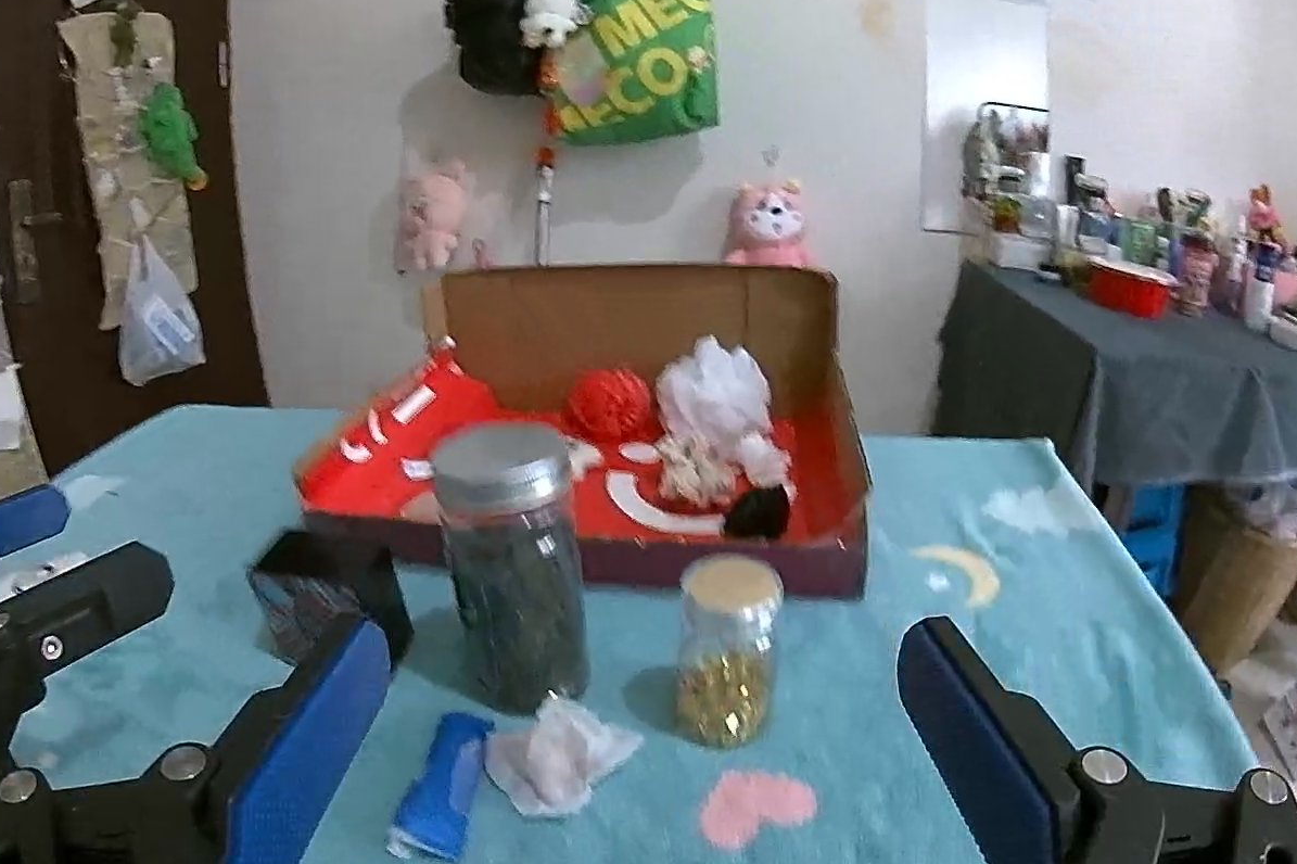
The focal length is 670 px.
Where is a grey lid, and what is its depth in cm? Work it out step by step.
Pixel: (503, 465)
Opposite edges: (434, 470), (570, 466)
Span in the image = √((570 − 434)² + (470 − 466)²) = 136 px
True span ≈ 5.3 cm
Depth = focal length × true span ÷ span in the image = 670 × 5.3 ÷ 136 = 26.1 cm
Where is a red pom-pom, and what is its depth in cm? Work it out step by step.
Pixel: (608, 402)
Opposite edges: (609, 369), (609, 441)
Span in the image = 441 − 369 = 72 px
True span ≈ 6.0 cm
Depth = focal length × true span ÷ span in the image = 670 × 6.0 ÷ 72 = 55.8 cm
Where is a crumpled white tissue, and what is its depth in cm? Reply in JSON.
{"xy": [559, 757], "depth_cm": 24.9}
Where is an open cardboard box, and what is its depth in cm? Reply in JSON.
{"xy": [847, 418], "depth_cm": 42.6}
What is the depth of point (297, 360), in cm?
174.3
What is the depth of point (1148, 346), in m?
0.727
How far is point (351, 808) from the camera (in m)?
0.236
